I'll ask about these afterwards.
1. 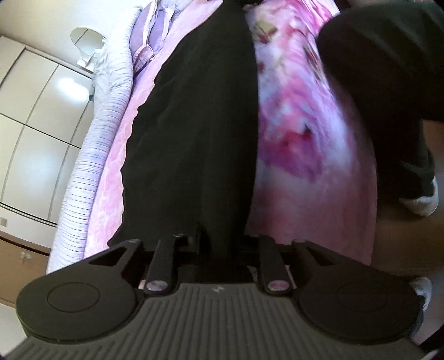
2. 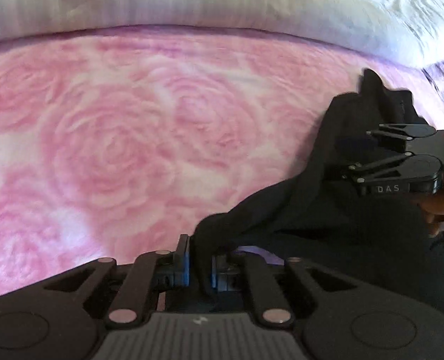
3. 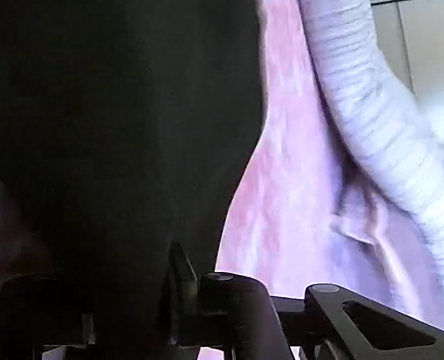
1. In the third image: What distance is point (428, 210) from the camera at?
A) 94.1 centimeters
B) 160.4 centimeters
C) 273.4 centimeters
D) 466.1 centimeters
A
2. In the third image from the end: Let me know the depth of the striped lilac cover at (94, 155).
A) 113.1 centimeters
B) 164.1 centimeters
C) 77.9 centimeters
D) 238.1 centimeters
C
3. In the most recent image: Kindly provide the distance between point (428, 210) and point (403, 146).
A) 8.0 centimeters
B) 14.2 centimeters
B
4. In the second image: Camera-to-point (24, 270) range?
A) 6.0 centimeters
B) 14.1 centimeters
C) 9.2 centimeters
B
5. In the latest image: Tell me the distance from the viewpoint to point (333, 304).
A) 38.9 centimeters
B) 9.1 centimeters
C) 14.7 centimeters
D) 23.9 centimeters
B
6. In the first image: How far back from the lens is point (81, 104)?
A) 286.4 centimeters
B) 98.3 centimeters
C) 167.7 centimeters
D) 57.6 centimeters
C
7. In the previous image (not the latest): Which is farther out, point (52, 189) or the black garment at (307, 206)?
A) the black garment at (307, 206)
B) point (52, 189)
A
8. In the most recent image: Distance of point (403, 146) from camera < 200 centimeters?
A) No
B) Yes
B
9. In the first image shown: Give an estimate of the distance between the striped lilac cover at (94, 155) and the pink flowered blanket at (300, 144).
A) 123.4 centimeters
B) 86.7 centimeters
B
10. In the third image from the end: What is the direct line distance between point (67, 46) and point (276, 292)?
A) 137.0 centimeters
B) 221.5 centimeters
B
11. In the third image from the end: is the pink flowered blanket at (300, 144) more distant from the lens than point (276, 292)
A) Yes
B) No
A
